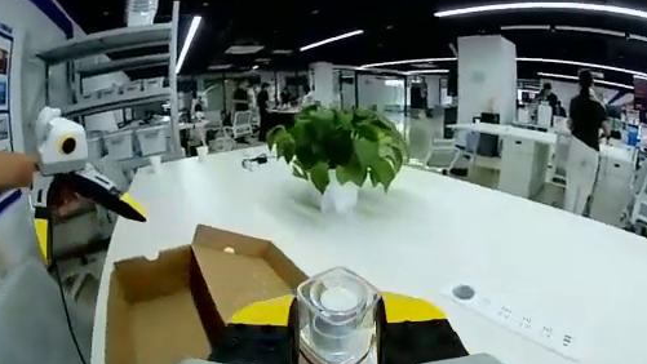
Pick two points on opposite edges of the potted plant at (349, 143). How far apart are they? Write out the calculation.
Actual size ≈ 25.1 cm
Edge pixels: (306, 179), (382, 116)
Size in pixels = √((382 - 306)² + (179 - 116)²) = 99 px
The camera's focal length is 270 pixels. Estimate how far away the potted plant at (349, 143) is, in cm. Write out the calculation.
Distance = focal length · actual size / size in pixels = 270 · 25.1 / 99 = 68.5 cm
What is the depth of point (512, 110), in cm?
464.0
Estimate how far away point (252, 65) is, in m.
5.722
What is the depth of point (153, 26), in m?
1.571
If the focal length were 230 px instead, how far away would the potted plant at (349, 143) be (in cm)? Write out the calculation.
Distance = focal length · actual size / size in pixels = 230 · 25.1 / 99 = 58.3 cm
